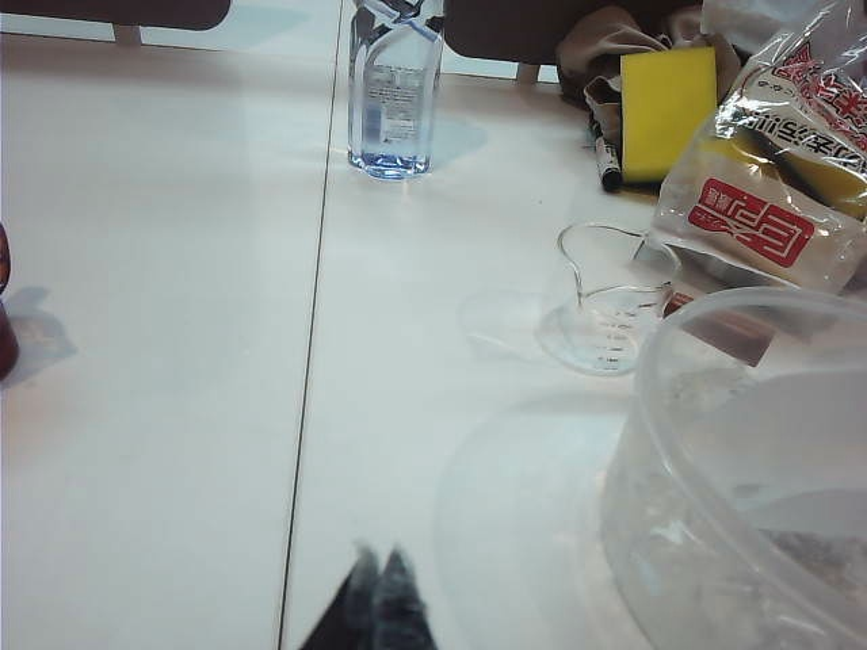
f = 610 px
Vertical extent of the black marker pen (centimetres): 1.7
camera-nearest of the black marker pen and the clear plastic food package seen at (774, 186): clear plastic food package
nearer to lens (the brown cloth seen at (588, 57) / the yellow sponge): yellow sponge
